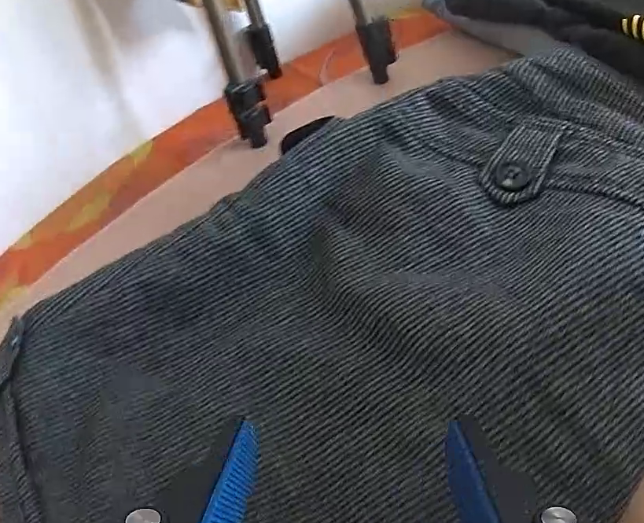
Question: What's the depth of the surface at <320, 501> in this frame?
Answer: 13.7 cm

Question: What's the depth of the surface at <407, 384> in this frame?
Answer: 15.3 cm

Question: What's the depth of the surface at <512, 335> in this frame?
Answer: 15.6 cm

Question: What's the depth of the surface at <214, 482> in this frame?
Answer: 8.7 cm

